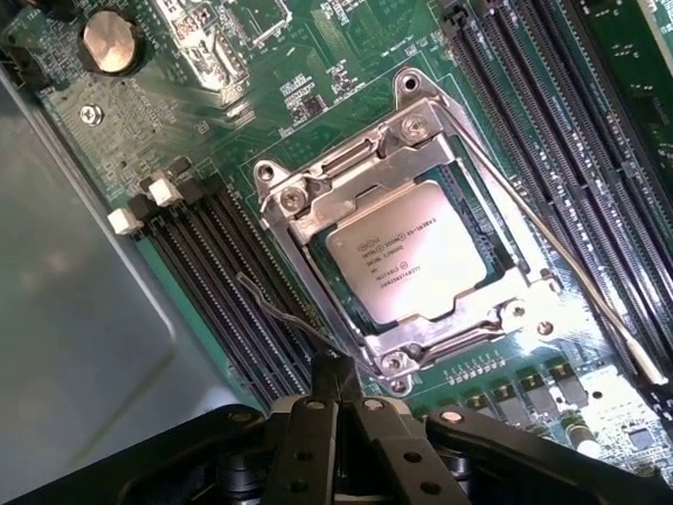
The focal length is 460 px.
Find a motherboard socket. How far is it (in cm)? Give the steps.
Position in the image: (416, 242)
Edge pixels: (347, 141), (475, 344)
Size in the image = √((475 - 347)² + (344 - 141)²) = 240 px
True size ≈ 8.2 cm
Distance from the camera = focal length · true size / size in the image = 460 · 8.2 / 240 = 15.7 cm
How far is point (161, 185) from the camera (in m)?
0.153
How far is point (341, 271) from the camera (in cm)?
16.0
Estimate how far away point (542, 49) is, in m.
0.131
